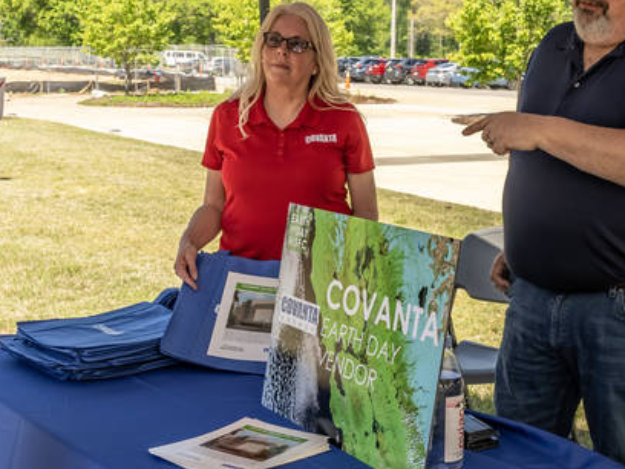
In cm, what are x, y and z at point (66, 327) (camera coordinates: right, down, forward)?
(-64, 24, 252)

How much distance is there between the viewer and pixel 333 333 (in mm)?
1813

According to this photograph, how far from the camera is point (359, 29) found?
70.3m

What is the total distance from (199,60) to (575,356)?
3937 cm

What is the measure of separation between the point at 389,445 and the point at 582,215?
3.56 feet

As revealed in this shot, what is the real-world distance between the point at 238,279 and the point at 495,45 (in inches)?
736

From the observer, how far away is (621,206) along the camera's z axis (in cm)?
250

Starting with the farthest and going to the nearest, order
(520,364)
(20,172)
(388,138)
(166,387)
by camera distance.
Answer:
(388,138)
(20,172)
(520,364)
(166,387)

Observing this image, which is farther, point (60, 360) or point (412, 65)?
point (412, 65)

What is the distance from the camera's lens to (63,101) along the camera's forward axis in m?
31.8

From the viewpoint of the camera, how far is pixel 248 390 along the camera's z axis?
222 centimetres

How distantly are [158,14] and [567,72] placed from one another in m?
33.6

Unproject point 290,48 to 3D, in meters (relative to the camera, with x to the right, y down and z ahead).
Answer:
(-0.06, -0.53, 2.77)

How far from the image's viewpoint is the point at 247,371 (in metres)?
2.31

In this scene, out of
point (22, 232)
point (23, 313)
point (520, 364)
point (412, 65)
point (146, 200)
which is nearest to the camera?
point (520, 364)

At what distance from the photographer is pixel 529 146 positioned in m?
2.21

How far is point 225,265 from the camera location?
7.68 feet

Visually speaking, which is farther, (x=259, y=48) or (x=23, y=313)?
(x=23, y=313)

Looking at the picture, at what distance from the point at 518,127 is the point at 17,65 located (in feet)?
152

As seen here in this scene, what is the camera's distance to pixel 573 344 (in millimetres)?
2610

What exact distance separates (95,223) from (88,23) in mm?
25834

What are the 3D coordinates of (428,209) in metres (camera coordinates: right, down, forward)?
(1.33, -0.29, 11.12)

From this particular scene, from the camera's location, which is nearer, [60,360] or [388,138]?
[60,360]
